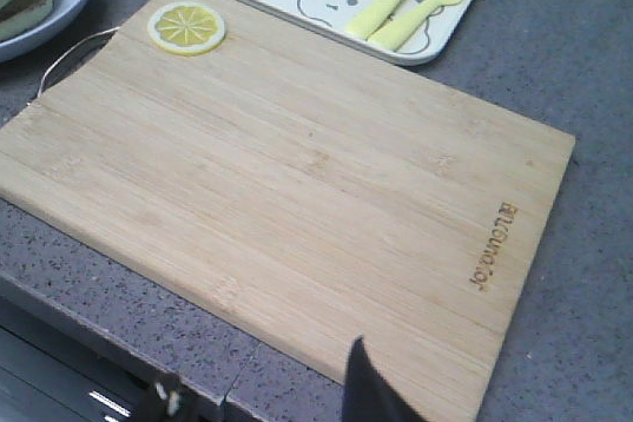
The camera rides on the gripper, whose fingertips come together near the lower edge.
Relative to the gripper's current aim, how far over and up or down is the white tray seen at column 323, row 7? 2.0 inches right / 3.6 inches up
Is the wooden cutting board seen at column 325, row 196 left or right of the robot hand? Right
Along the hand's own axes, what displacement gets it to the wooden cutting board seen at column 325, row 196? 1.5 inches right / 0.9 inches down / 10.0 inches forward
